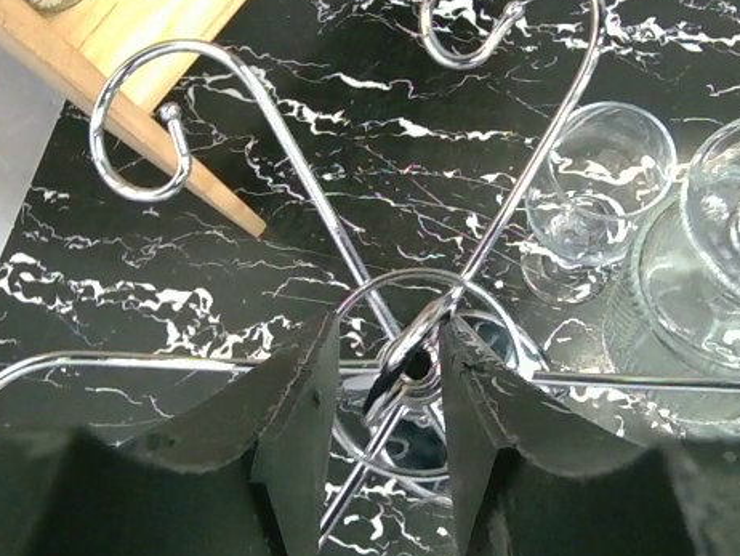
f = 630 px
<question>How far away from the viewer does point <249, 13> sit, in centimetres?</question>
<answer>59.8 cm</answer>
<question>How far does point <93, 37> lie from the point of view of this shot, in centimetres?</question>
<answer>35.2 cm</answer>
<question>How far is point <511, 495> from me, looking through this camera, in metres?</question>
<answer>0.072 m</answer>
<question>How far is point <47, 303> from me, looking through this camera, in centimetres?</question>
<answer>56.4 cm</answer>
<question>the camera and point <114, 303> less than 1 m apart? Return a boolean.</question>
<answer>true</answer>
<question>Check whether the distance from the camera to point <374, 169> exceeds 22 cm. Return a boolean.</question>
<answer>true</answer>
